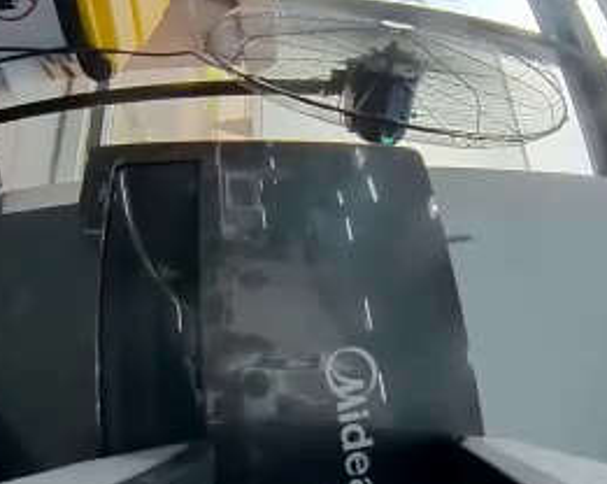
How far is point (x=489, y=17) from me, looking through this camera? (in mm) 1729
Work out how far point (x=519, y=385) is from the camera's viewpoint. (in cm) 88.4
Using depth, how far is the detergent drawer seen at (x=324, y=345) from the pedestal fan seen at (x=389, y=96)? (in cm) 75.8
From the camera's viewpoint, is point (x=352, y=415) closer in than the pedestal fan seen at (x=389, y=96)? yes
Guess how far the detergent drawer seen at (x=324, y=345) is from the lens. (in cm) 9.0
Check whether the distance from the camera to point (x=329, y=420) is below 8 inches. yes
